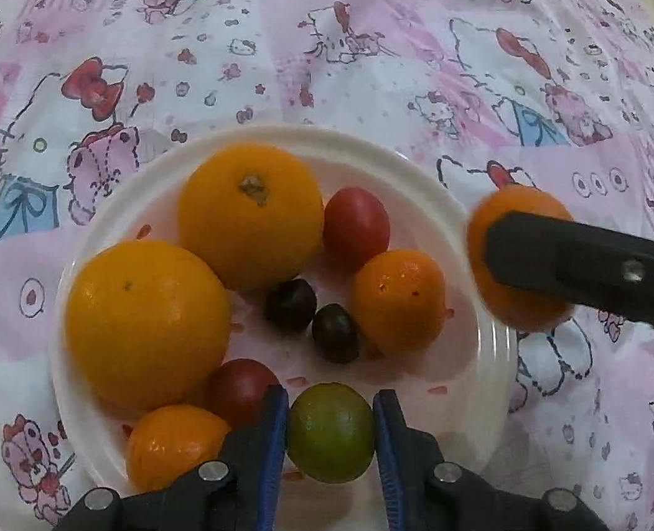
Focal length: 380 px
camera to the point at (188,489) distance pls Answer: 6.5 centimetres.
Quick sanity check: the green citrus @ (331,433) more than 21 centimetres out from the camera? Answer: No.
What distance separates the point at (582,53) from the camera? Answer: 26.5 centimetres.
